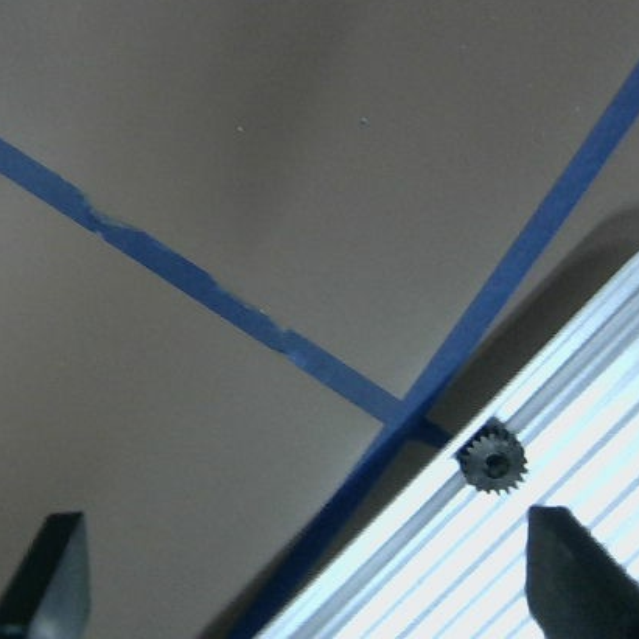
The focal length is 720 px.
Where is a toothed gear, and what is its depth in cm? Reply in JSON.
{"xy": [492, 459], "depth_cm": 24.1}
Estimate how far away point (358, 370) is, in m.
0.248
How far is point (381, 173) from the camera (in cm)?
23.9
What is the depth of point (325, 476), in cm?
25.3
